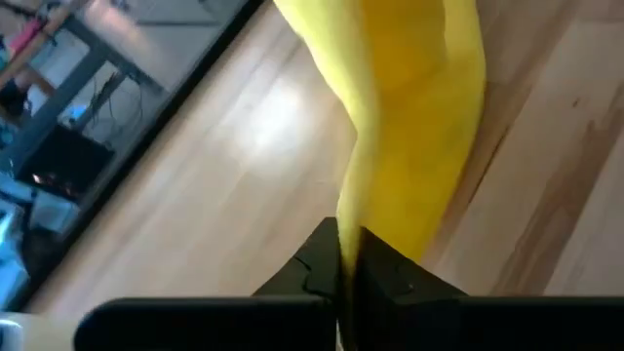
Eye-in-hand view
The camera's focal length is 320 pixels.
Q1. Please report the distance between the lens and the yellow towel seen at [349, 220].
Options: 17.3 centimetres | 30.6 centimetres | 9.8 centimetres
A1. 9.8 centimetres

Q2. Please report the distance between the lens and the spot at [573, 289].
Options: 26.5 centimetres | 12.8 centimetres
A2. 12.8 centimetres

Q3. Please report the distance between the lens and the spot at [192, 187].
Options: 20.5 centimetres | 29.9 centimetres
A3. 29.9 centimetres

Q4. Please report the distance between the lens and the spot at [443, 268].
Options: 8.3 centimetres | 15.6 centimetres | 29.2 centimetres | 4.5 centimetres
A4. 15.6 centimetres

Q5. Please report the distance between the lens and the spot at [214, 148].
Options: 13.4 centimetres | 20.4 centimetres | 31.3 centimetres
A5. 31.3 centimetres

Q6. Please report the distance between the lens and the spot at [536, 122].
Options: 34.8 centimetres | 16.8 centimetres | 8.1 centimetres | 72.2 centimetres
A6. 16.8 centimetres

